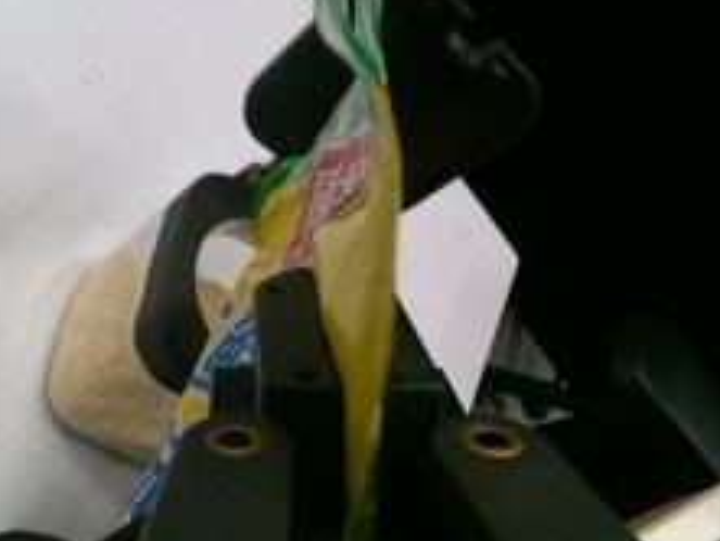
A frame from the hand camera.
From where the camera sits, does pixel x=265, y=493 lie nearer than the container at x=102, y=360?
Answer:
Yes
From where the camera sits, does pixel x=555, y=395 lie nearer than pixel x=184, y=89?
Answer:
No
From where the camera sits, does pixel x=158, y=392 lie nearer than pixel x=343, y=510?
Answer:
No
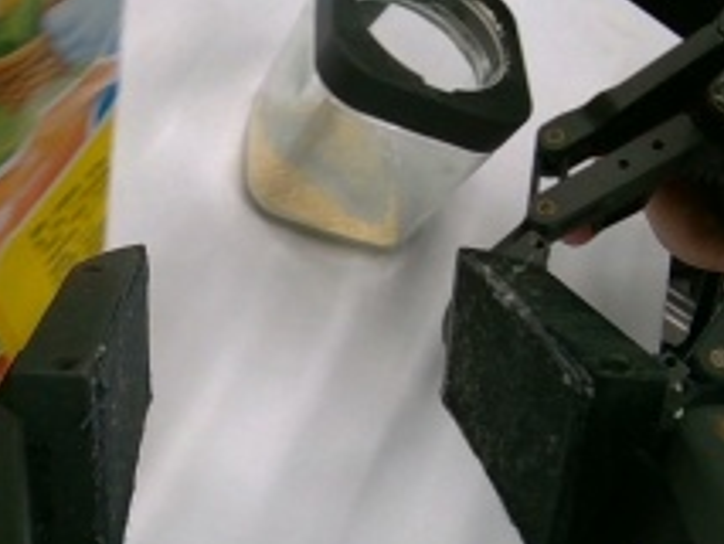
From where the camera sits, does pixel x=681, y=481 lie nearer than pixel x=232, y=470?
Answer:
Yes
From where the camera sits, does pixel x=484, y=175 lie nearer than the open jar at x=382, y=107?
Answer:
No
